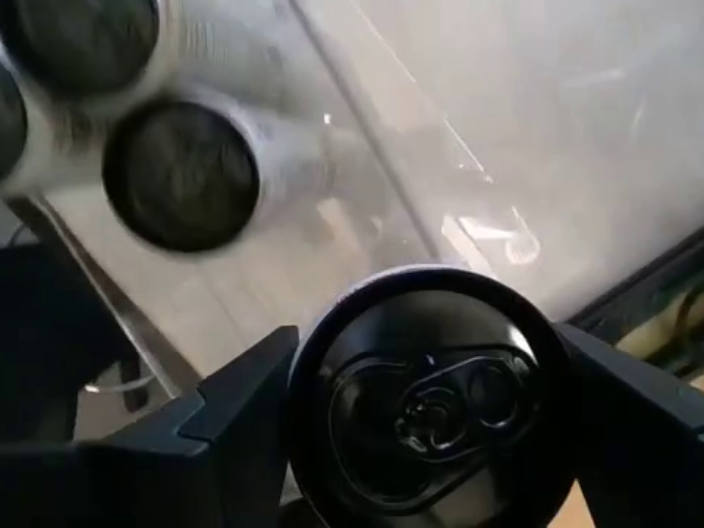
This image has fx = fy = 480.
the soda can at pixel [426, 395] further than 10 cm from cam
No
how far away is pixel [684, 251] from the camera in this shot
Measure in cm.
29.1
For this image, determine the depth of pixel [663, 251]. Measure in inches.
11.8
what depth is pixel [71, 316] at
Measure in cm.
56.6
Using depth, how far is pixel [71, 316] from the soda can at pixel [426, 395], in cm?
59.1
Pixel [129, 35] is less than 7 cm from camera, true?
No
